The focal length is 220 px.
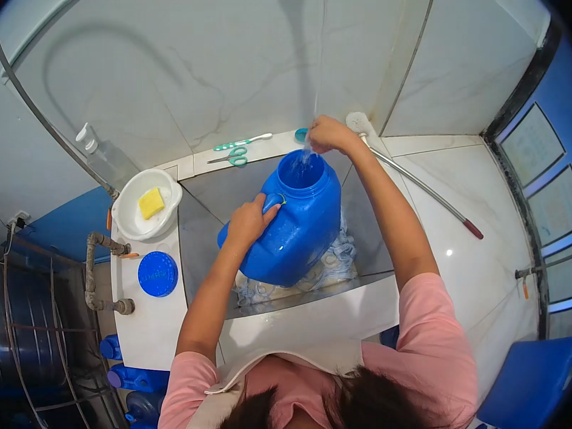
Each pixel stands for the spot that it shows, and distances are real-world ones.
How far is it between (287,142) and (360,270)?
0.579 metres

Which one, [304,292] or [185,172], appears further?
[304,292]

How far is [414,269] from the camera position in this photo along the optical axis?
270mm

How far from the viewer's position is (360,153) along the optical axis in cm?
31.3

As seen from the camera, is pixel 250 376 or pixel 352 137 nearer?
pixel 250 376

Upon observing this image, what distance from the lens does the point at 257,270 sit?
0.481 m

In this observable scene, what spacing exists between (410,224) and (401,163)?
0.406 metres

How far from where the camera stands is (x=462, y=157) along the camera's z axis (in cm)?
61.2

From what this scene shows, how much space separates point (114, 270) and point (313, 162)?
2.068 ft

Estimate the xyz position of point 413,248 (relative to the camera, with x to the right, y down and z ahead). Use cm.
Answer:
(18.9, 5.0, 28.3)

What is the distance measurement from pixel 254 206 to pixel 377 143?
45.5 cm

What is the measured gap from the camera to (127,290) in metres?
0.473

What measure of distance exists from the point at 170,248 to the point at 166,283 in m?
0.093

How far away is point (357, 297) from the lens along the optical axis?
0.476m

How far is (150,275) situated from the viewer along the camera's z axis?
46.9 cm

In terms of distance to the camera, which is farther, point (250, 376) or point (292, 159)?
point (292, 159)

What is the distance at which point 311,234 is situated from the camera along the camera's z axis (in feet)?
1.755

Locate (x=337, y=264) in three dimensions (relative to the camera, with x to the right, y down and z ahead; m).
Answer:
(0.218, 0.208, 0.897)

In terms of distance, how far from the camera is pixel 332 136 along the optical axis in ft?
1.095

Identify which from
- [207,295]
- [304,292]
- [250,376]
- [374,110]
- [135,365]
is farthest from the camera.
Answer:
[304,292]

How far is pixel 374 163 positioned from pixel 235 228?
272 millimetres

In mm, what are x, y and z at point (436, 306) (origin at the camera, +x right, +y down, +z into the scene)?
(179, 108, 199)

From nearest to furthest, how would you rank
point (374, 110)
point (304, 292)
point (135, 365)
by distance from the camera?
1. point (135, 365)
2. point (374, 110)
3. point (304, 292)
